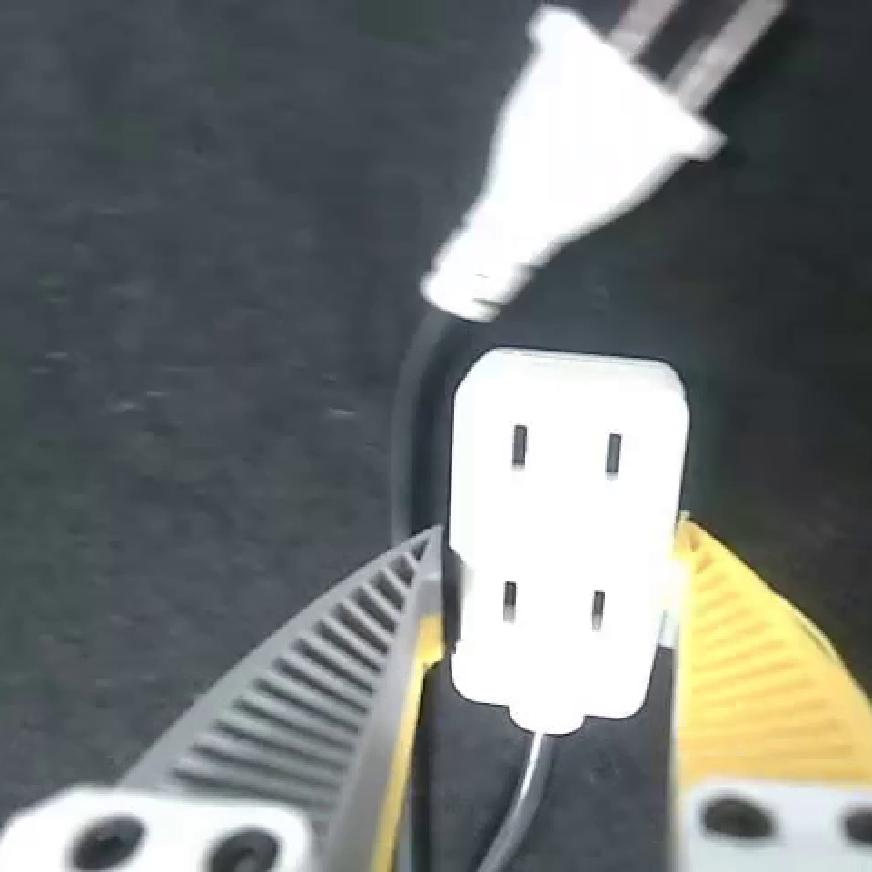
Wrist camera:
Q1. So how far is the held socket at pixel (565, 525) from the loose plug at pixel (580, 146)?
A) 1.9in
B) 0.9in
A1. A

